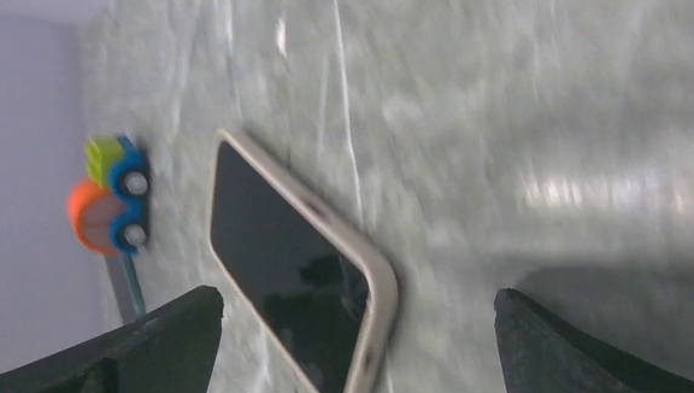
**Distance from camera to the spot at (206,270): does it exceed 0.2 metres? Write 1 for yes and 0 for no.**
1

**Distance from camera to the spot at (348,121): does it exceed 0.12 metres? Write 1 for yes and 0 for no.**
1

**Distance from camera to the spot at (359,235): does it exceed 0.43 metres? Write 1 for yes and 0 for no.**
0

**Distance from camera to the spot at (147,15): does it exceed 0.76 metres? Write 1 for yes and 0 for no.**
0

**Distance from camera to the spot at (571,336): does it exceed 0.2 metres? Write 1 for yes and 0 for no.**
0

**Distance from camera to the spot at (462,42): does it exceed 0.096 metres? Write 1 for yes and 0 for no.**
1

